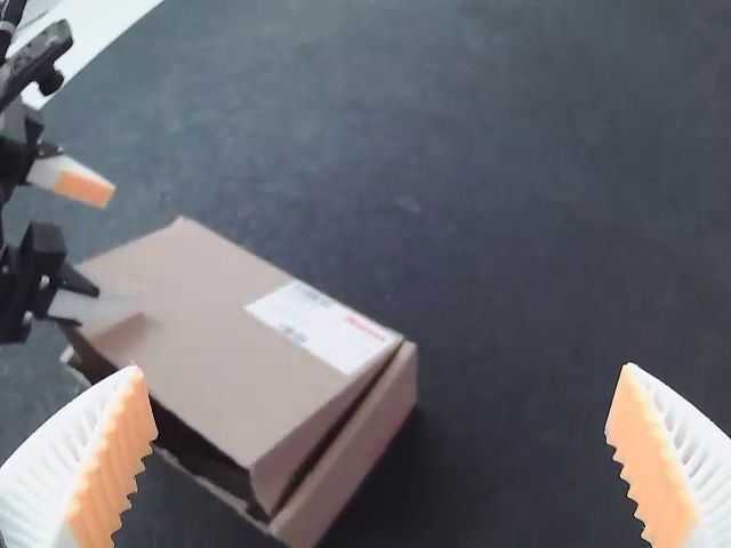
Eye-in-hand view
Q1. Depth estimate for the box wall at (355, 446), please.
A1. 0.324 m

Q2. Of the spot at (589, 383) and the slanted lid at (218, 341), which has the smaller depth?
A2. the slanted lid at (218, 341)

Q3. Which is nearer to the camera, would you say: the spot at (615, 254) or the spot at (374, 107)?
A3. the spot at (615, 254)

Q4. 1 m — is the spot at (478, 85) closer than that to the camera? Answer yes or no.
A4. yes

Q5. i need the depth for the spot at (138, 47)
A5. 0.664 m

